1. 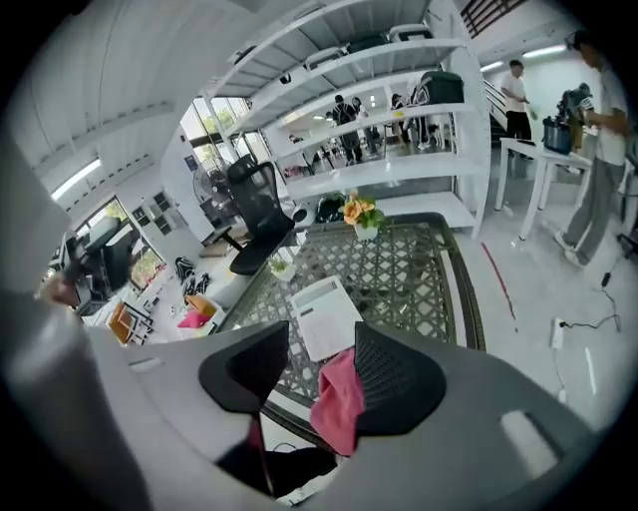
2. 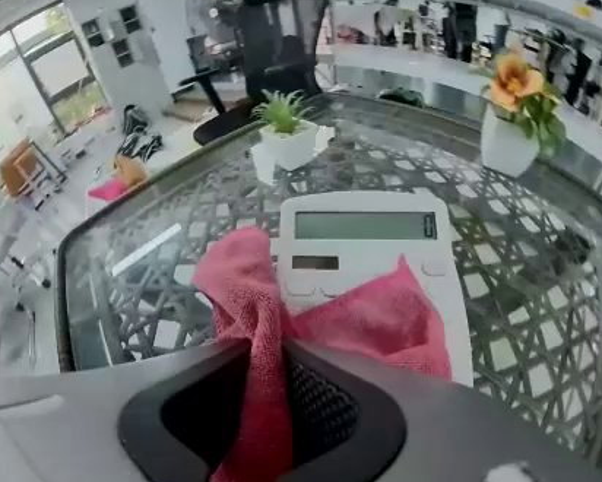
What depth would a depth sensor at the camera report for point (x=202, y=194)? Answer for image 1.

3.430 m

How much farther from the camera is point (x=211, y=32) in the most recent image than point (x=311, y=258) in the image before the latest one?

1.704 m

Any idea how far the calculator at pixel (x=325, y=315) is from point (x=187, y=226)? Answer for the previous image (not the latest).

4.379 m

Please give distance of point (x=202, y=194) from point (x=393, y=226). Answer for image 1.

4.835 m

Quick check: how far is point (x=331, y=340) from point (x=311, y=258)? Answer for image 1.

0.298 m

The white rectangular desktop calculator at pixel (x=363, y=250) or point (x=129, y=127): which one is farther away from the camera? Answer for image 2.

point (x=129, y=127)

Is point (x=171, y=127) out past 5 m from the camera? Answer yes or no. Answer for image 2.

no

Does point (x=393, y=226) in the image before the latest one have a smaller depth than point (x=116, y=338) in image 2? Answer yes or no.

no

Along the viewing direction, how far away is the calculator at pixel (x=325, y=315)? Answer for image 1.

0.290 m

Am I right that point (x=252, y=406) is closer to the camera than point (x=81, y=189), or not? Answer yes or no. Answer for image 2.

yes

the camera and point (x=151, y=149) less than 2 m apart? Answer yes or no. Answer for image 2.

yes

